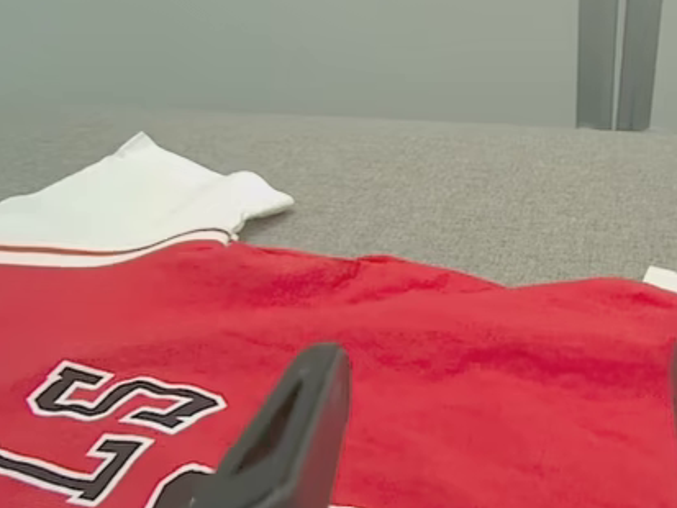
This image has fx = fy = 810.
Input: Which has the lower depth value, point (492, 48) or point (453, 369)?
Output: Pretty sure it's point (453, 369).
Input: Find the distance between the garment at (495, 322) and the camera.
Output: Looks like 29.0 cm.
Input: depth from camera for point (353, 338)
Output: The depth is 30.0 cm.
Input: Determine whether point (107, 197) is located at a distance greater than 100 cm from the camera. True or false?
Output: false
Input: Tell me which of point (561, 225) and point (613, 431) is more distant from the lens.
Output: Point (561, 225) is further.
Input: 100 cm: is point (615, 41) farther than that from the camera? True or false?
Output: false
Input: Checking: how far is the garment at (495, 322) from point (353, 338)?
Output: approx 5.3 cm
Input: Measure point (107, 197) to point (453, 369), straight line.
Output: It's about 23.8 cm.
